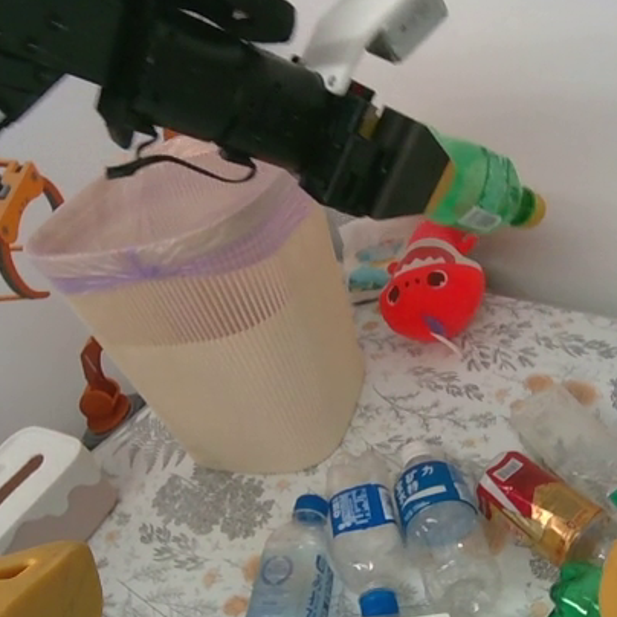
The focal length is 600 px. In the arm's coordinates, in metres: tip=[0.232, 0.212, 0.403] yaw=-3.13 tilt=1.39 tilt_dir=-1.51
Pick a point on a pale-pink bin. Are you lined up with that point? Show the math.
Pale-pink bin: pixel (223, 338)
Spot straight below the gripper: below the image
Error right in the image ≈ -0.163 m
Error up in the image ≈ 0.370 m
Image right, in the arm's axes = (cos(yaw), sin(yaw)) = (cos(-3.13), sin(-3.13)) = (-1.000, -0.012)
Image up, in the arm's axes = (-sin(yaw), cos(yaw)) = (0.012, -1.000)
Move = error right · image right + error up · image up = -0.163 · (-1.000, -0.012) + 0.370 · (0.012, -1.000) = (0.167, -0.368) m
Goal = tip + move = (0.232, 0.212) + (0.167, -0.368) = (0.399, -0.156) m
Distance to move = √(0.167² + (-0.368)²) = 0.404 m
Lined up (within 0.02 m)? 0.404 ≥ 0.02, so no
